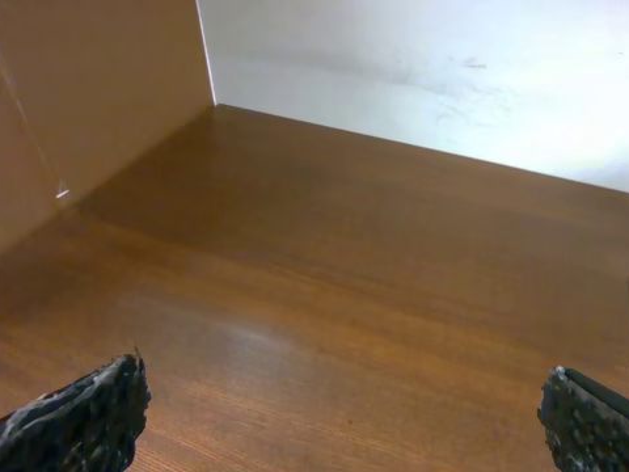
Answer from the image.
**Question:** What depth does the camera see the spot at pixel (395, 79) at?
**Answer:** I'd estimate 76.6cm.

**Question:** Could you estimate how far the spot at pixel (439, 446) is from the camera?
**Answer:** About 38.8cm.

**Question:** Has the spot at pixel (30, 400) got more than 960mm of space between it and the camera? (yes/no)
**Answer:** no

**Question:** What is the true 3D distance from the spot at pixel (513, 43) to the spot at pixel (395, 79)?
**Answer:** That's roughly 20.6cm.

